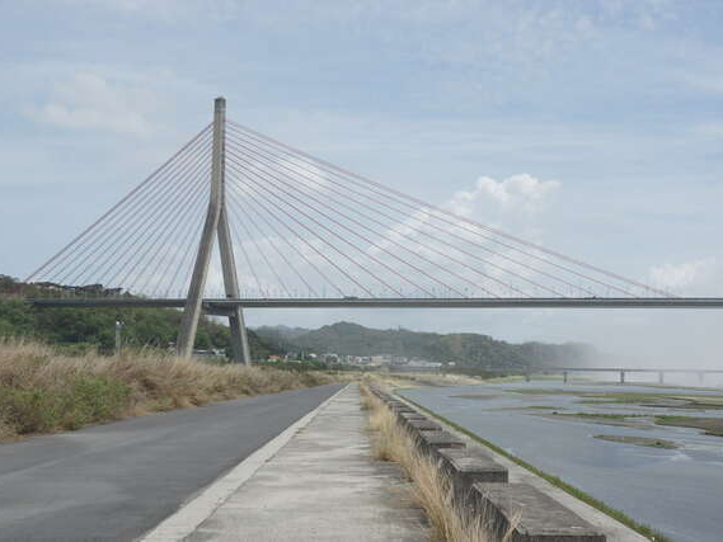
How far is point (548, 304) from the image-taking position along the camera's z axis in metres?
79.5

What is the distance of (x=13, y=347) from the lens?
20.2 m

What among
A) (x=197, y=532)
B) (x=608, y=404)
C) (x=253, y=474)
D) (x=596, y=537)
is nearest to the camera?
(x=596, y=537)

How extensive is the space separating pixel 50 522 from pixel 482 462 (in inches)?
163

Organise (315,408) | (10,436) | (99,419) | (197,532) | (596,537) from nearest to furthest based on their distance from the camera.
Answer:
(596,537) < (197,532) < (10,436) < (99,419) < (315,408)

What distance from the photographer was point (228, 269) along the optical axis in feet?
207

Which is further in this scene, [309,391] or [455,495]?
[309,391]

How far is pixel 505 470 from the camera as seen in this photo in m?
7.24

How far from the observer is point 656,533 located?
9.09 meters

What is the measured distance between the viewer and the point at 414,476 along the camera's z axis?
9.20 m

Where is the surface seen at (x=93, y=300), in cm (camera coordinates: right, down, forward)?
(-2573, 281, 7774)

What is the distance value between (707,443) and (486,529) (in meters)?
18.7

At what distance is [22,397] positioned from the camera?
53.9 ft

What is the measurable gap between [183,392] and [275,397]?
12040mm

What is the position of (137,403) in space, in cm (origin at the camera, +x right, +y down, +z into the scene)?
(-686, 406, 2482)

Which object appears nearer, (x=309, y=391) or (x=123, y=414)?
(x=123, y=414)

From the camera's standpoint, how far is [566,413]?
3720 centimetres

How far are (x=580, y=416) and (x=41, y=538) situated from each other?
29851 mm

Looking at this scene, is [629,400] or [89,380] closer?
[89,380]

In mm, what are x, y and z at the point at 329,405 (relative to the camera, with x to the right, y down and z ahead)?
(-1260, 5349, 31944)

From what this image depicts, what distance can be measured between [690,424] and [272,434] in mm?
18943

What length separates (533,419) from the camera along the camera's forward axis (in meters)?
32.7

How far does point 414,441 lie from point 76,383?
10.7 metres
